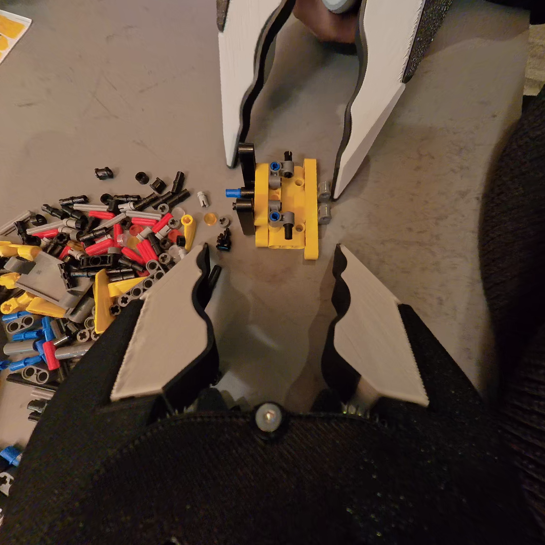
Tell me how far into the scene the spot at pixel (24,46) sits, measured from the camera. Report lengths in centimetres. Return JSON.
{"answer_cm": 18.1}

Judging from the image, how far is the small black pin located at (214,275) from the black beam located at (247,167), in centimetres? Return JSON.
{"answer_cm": 6.8}

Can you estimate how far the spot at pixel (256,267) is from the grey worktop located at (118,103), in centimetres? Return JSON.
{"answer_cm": 16.5}

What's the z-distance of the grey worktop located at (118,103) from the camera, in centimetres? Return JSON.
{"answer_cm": 17.2}

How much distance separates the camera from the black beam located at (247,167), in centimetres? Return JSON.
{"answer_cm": 13.3}

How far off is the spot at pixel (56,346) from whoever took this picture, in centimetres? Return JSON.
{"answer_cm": 13.2}

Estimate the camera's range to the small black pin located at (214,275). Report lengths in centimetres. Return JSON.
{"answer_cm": 14.4}

